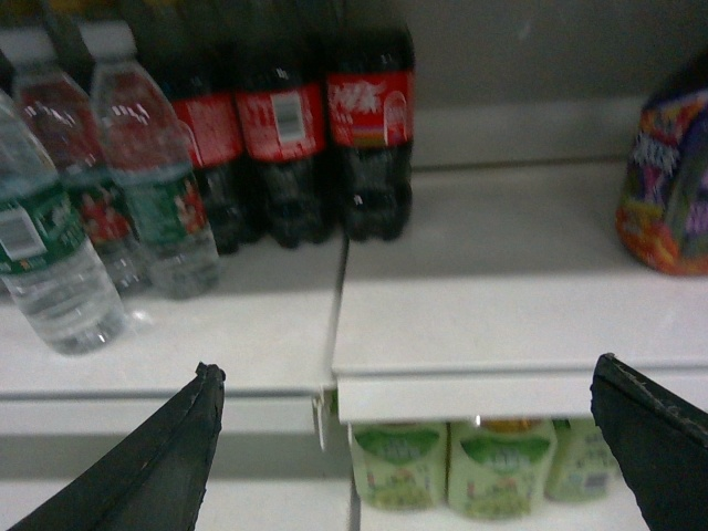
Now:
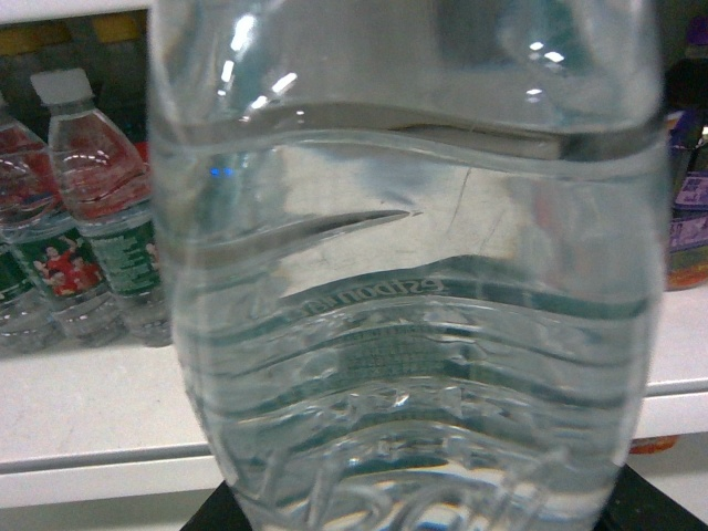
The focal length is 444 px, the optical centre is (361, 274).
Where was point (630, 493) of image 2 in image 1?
on the gripper
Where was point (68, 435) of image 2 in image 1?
[90, 373]
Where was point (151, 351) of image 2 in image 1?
[172, 305]
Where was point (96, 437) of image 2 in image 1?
[116, 377]
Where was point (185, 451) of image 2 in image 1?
hidden
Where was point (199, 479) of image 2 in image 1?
hidden
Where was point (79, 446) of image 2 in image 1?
[100, 383]
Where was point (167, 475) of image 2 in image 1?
hidden
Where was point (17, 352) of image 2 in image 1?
hidden
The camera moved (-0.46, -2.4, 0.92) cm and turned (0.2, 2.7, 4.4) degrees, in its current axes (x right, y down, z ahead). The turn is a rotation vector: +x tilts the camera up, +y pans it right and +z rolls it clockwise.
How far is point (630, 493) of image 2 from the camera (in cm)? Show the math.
Same point in image 1: it moves with the camera, so can't triangulate
Depth ≈ 6.2 cm
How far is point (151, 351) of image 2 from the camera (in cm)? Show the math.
Same point in image 1: (172, 305)
Lens distortion: small
With the camera's turn undone = (172, 305) rotated by (-0.2, -2.7, -4.4) degrees = (150, 323)
Disparity in y = 323 - 351 = -28 px
Pixels from centre = 323 - 274 = 49 px
Depth = (focal length * move down - pixels from centre * move ahead) / disparity = (444 * (-2.4) - 49 * 0.92) / (-28) = (-1065.6 - 45.08) / (-28) = -1110.68 / (-28) = 39.7 cm
